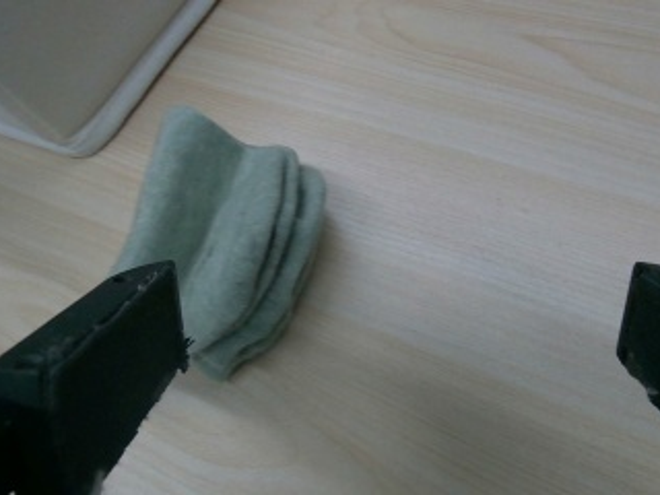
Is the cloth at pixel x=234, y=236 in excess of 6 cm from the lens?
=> Yes.
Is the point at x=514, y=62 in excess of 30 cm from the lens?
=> No.
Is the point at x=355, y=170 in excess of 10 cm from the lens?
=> Yes.
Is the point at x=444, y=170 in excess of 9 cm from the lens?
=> Yes.
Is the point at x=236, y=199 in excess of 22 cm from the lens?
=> No.
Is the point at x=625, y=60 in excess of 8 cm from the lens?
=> Yes.
